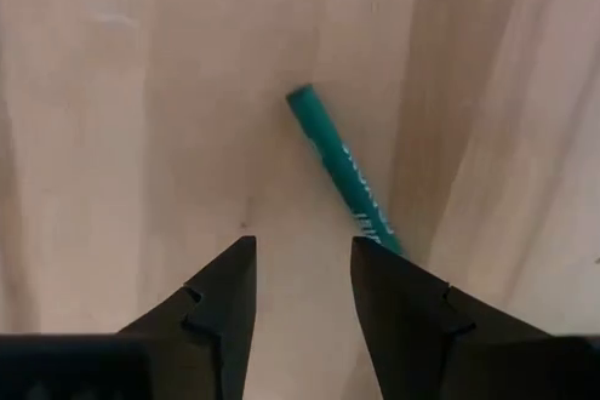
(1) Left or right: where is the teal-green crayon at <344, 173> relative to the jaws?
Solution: right
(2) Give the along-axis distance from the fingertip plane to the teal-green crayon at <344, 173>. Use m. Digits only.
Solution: 0.011
